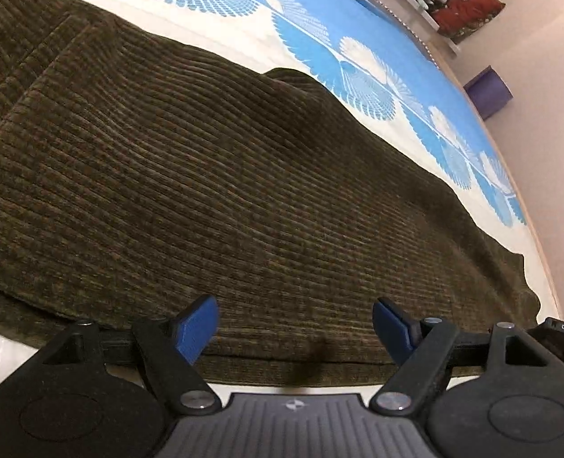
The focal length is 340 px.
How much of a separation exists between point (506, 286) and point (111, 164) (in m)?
0.57

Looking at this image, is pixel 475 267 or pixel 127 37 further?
pixel 475 267

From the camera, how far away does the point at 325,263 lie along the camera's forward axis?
231mm

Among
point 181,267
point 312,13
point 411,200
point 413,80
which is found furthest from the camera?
point 413,80

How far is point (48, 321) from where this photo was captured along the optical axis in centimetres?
11.3

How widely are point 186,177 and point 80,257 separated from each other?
8.0cm

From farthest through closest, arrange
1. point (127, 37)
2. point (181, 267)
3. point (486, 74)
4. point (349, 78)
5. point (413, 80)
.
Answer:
point (486, 74)
point (413, 80)
point (349, 78)
point (127, 37)
point (181, 267)

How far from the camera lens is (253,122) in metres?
0.24

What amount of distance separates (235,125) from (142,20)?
15.8 cm

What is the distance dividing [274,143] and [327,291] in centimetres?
11.7

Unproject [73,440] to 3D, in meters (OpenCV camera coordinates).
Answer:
(-0.038, 0.038, 0.042)

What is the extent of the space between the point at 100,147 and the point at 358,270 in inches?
7.68

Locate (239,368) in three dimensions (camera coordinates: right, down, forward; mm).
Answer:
(-23, 75, 169)

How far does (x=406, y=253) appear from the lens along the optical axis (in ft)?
0.98

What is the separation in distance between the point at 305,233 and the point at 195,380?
17.2 centimetres

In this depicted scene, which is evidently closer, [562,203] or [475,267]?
[475,267]

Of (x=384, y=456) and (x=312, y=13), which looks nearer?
(x=384, y=456)

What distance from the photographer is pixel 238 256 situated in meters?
0.19

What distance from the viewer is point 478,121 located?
3.568 feet

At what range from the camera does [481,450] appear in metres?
0.04

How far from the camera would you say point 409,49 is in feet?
3.27

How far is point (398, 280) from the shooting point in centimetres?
27.3

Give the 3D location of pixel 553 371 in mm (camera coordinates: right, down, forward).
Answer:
(65, 35, 55)
